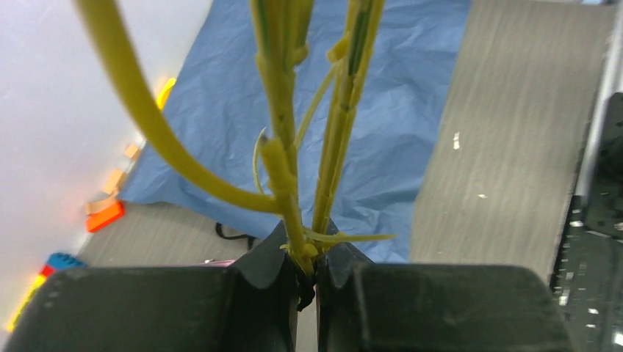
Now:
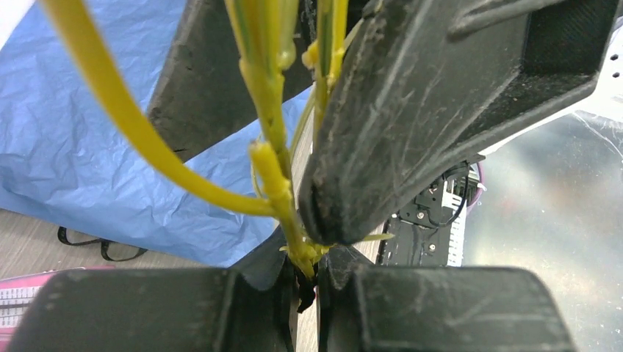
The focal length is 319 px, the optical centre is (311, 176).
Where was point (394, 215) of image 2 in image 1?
[577, 224]
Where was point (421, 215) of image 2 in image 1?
[620, 226]
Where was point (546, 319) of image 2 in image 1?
on the gripper
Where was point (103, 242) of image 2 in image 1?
[249, 237]
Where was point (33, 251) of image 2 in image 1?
[200, 241]
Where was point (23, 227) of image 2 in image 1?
[193, 220]
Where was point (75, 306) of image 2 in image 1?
on the gripper
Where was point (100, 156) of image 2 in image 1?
[246, 158]
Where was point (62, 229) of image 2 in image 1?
[218, 224]
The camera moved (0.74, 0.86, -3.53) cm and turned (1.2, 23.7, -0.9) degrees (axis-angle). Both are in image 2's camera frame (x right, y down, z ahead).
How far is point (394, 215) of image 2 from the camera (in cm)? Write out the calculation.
Match in image 1: (577, 224)
Lens distortion: small
With the camera's turn undone = (577, 224) rotated by (-1.2, -23.7, 0.9) degrees = (403, 223)
Parallax in x = 403 - 394 = 9 px, too small to triangulate
Depth by eye ≈ 53.1 cm
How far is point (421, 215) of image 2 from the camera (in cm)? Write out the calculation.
Match in image 1: (620, 226)
Lens distortion: small
With the camera's turn undone = (620, 226) rotated by (-1.2, -23.7, 0.9) degrees = (429, 223)
Parallax in x = 429 - 421 = 8 px, too small to triangulate
Depth by eye ≈ 53.2 cm
